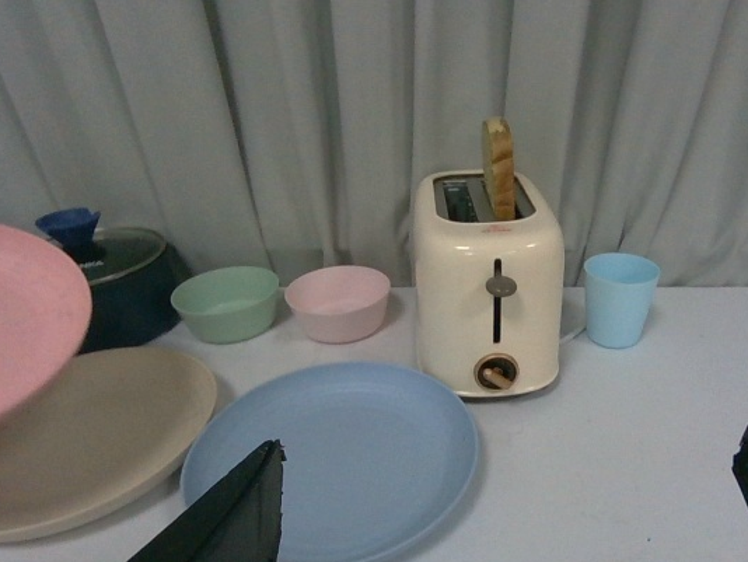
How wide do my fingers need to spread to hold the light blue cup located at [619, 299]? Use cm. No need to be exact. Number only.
7

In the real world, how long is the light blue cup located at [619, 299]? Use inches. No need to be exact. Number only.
4

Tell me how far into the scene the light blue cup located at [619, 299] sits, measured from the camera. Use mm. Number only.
559

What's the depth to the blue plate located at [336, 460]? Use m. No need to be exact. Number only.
0.45

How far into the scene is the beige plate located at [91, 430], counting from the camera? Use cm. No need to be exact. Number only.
49

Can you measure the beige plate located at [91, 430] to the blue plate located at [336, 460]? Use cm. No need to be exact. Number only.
23

